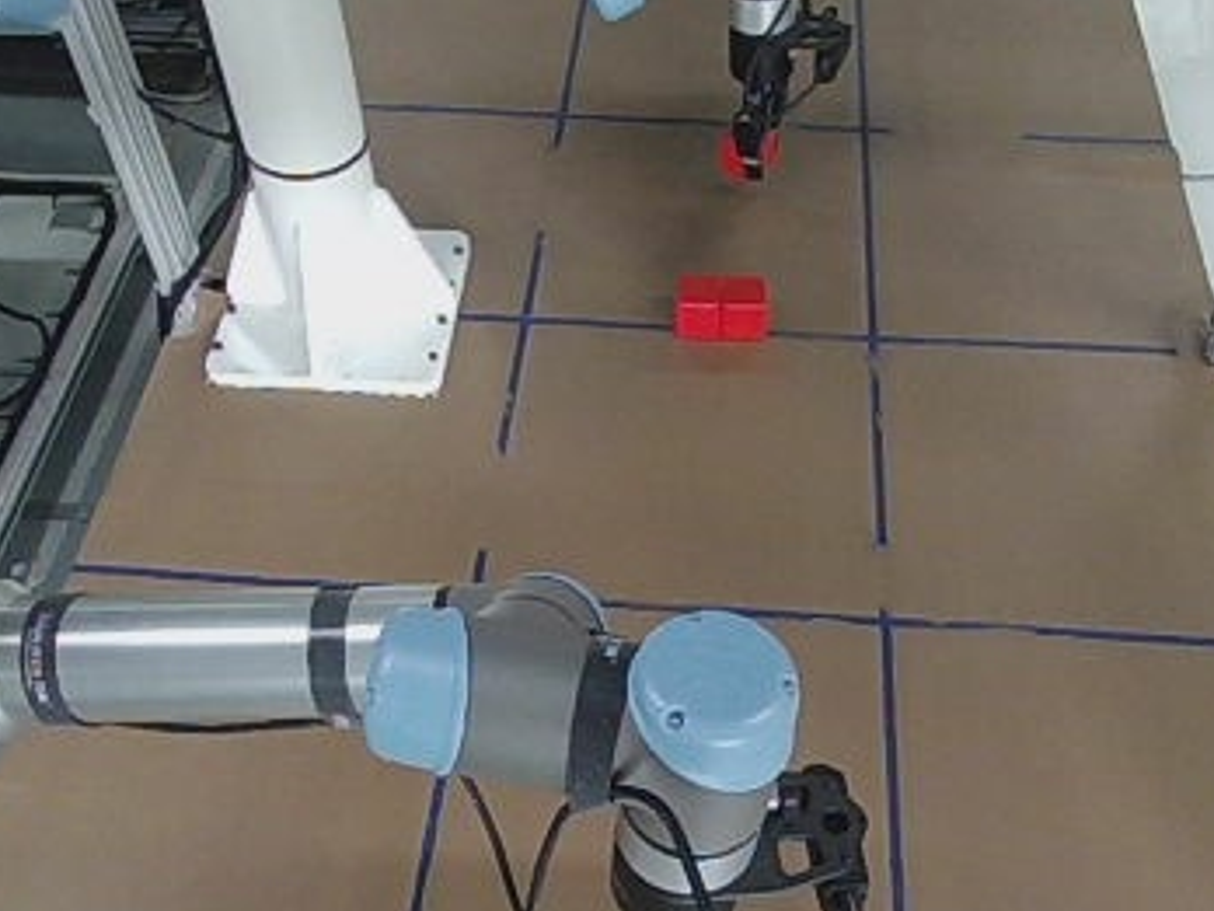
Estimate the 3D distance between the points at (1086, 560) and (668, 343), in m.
0.515
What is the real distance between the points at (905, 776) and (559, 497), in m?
0.458
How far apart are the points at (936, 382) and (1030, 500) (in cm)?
18.9
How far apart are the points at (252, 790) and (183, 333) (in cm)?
60.7
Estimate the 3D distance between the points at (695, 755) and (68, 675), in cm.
38.1
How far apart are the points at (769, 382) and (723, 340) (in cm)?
7.7
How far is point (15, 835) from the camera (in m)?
1.106
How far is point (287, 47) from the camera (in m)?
1.165
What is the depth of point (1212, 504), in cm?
131.7
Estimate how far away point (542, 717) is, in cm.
57.0
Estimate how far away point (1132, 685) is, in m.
1.201
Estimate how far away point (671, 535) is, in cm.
130.0
